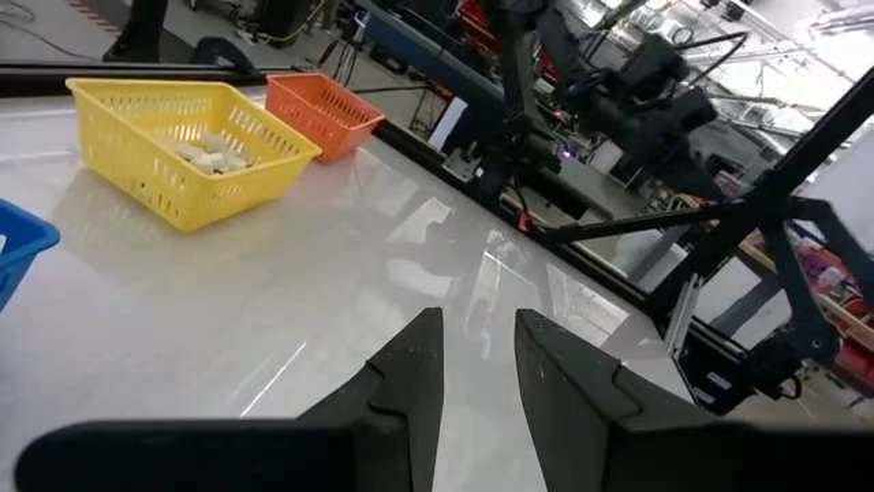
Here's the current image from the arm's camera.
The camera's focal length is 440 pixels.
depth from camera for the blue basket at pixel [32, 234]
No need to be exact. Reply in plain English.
The camera is 18 cm from the blue basket at pixel [32, 234].
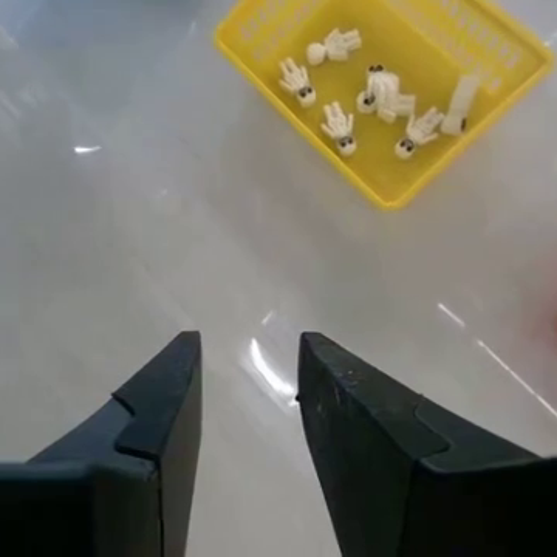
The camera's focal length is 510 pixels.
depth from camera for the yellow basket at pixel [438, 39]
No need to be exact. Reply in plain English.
The camera is 30 cm from the yellow basket at pixel [438, 39].
